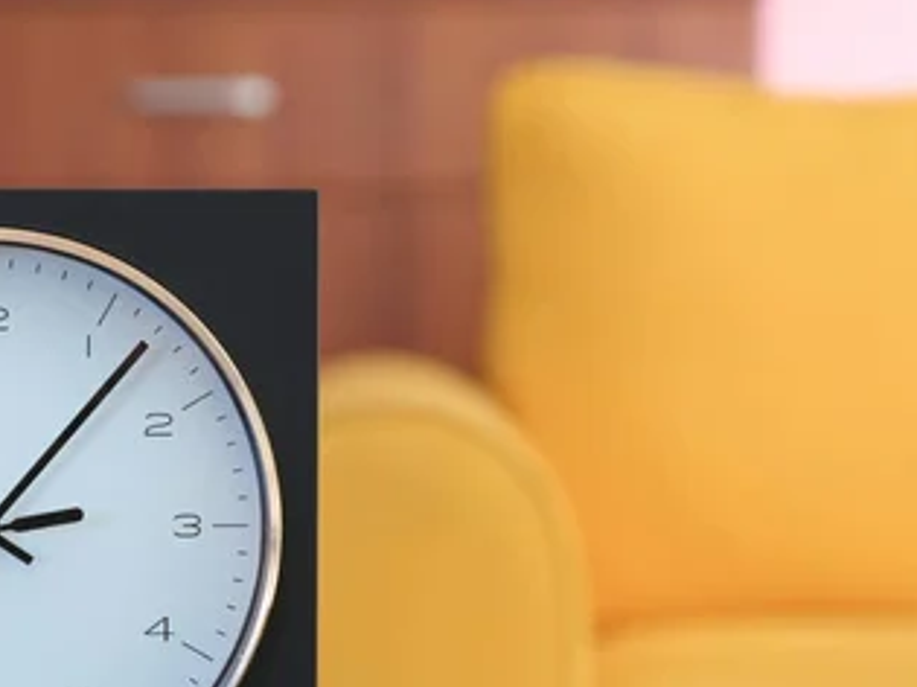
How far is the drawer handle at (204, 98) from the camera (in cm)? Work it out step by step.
Edge pixels: (128, 95), (281, 95)
Actual span ≈ 12.0 cm
Span in the image = 281 − 128 = 153 px
Focal length ≈ 4050 px
Depth = focal length × actual span / span in the image = 4050 × 12.0 / 153 = 317.6 cm
